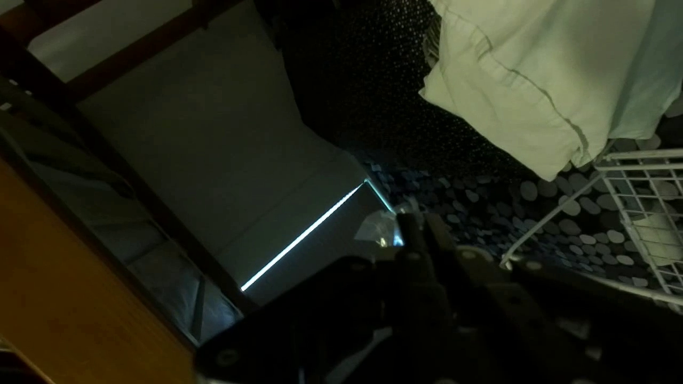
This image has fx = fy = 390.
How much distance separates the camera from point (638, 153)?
The depth of point (638, 153) is 42.5 cm.
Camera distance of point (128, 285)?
The photo places point (128, 285) at a depth of 33.4 cm.
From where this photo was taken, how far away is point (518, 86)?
Point (518, 86) appears at a camera distance of 33.4 cm.
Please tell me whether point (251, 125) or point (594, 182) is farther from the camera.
Between point (594, 182) and point (251, 125), the one that lies farther from the camera is point (251, 125).
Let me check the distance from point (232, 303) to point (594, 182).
Point (232, 303) and point (594, 182) sit about 101.5 cm from each other.
